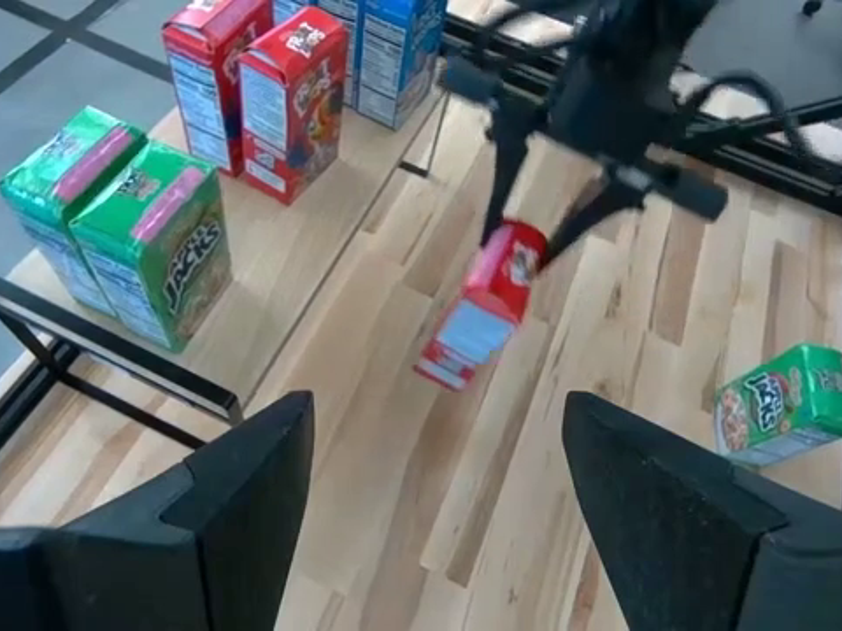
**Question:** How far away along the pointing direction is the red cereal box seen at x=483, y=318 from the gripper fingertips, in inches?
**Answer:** Around 9.3 in

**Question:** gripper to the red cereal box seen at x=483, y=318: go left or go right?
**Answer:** Right

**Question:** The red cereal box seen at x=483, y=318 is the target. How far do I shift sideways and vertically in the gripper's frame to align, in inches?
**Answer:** 1.7 in right; 2.5 in down

